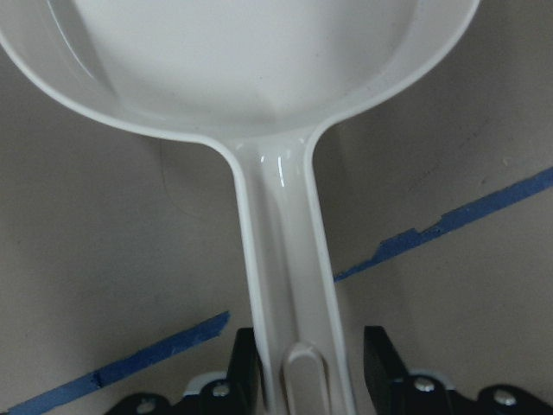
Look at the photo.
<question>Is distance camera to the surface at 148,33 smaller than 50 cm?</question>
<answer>yes</answer>
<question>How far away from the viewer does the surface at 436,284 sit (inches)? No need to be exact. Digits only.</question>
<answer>9</answer>
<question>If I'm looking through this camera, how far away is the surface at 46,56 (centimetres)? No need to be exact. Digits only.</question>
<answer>18</answer>
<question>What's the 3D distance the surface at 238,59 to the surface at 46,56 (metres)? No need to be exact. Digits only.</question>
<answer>0.09</answer>
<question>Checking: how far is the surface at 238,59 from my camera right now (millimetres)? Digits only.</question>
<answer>210</answer>
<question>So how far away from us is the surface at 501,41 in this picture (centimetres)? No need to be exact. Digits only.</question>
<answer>22</answer>
